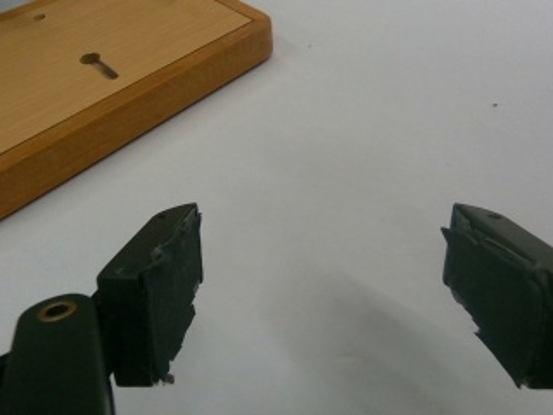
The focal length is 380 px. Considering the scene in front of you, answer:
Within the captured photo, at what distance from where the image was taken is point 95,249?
149 millimetres

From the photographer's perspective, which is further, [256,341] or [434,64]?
[434,64]

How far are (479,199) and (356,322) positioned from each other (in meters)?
0.077

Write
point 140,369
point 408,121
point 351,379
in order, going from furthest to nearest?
point 408,121 > point 351,379 > point 140,369

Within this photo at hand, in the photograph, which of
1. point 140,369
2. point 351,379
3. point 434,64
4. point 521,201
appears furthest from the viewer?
point 434,64

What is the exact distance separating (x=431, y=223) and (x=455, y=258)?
0.064 meters

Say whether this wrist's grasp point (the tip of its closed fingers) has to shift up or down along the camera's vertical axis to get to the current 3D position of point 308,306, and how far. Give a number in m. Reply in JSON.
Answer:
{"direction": "down", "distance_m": 0.029}

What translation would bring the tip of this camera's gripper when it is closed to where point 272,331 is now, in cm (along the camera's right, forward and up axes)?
(-1.5, 1.6, -3.5)

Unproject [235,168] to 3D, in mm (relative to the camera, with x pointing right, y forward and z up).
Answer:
(-18, 169, 17)

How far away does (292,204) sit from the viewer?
0.157 meters

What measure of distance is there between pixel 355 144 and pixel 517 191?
2.86 inches

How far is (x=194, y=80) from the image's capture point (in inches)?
7.24

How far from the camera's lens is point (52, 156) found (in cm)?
15.6

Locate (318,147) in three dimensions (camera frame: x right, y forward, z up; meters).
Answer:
(0.020, 0.174, 0.028)

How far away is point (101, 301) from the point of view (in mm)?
66

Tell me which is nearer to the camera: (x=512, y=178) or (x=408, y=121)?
(x=512, y=178)

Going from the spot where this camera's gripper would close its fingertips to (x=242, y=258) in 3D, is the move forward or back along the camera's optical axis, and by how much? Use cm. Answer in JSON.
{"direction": "forward", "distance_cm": 3.2}

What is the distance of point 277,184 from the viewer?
16.3 centimetres

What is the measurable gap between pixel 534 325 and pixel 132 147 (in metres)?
0.169

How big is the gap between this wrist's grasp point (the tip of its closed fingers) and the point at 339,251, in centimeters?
3.5

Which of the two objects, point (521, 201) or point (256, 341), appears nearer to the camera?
point (256, 341)

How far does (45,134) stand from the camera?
0.156m

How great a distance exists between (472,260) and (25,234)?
0.531 feet

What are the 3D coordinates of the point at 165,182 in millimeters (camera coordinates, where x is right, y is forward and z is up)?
(-48, 166, 11)

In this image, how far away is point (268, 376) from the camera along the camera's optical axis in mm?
119

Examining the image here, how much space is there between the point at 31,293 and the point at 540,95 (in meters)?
0.249

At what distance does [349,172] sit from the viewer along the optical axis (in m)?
0.165
